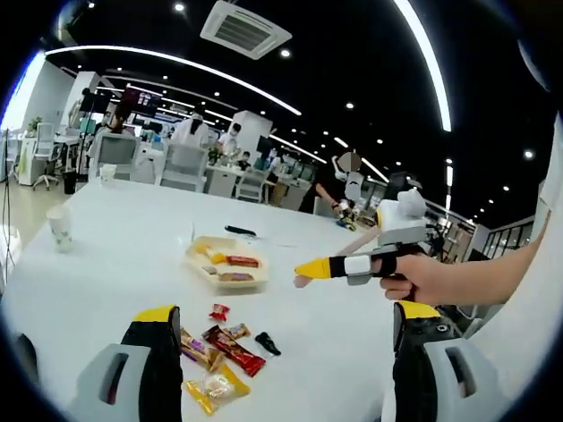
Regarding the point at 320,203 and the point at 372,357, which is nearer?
the point at 372,357

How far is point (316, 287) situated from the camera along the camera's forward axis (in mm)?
489

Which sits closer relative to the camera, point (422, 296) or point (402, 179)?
point (422, 296)

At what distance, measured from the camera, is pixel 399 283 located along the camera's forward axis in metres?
0.202

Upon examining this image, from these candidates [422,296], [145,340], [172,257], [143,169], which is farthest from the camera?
[143,169]

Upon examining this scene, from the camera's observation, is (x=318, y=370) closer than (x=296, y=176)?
Yes

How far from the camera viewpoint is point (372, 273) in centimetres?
20.6

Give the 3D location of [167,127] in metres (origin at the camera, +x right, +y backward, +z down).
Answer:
(-3.581, -4.790, -2.670)

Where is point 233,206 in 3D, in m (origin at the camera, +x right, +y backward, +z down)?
(-0.258, -0.993, -0.022)

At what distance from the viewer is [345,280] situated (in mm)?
587

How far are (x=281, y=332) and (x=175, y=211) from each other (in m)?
0.580

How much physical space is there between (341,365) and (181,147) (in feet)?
6.139

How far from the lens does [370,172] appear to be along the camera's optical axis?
17.134ft

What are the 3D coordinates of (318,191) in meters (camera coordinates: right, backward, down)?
(0.344, -1.757, -0.182)

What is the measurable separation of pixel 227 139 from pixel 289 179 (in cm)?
205.5

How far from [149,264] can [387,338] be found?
1.864ft

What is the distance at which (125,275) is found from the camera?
25.5cm

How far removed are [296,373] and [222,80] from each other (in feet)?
17.654

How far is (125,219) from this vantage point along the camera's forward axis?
0.433 m

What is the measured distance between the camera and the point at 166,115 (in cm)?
482.8

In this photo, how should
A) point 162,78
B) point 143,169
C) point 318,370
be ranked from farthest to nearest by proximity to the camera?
point 162,78 > point 143,169 > point 318,370

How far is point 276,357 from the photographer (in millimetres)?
232

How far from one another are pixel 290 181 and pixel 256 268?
186.31 inches
